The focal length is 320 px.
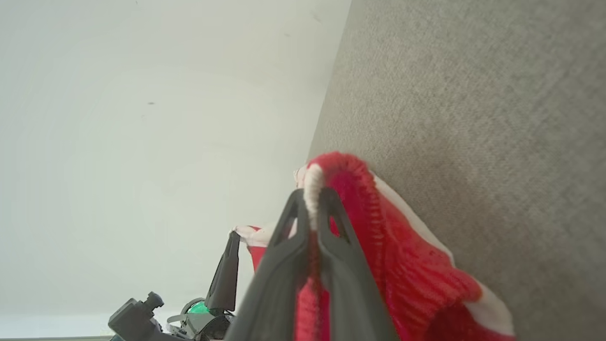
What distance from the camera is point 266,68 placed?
0.523m

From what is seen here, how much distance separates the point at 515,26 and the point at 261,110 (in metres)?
0.487

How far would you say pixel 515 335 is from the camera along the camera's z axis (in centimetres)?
8.9

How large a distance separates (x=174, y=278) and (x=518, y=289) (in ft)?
2.865

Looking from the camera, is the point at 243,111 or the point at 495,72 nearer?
the point at 495,72

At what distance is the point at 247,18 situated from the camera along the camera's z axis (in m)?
0.479

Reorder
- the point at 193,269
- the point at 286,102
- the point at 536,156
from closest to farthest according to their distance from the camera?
the point at 536,156
the point at 286,102
the point at 193,269

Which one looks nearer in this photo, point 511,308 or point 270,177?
point 511,308

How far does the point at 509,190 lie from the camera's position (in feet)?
0.323

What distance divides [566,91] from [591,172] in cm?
2.5

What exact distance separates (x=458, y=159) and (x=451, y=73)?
4.0 cm

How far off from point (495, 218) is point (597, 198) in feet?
0.105

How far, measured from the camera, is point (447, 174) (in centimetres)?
12.8

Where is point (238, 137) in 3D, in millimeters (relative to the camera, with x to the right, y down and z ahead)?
(-118, -61, 602)

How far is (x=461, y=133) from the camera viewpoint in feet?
0.407

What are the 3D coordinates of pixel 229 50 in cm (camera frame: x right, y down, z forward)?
(-11.1, -18.5, 50.6)

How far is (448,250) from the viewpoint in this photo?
122 millimetres

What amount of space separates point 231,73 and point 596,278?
52.7cm

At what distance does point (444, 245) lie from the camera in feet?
0.408

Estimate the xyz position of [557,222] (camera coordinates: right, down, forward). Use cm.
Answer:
(7.2, 1.5, 8.2)

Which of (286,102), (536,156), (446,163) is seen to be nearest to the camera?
(536,156)

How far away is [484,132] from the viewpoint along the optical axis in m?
0.112

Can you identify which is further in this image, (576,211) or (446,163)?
(446,163)
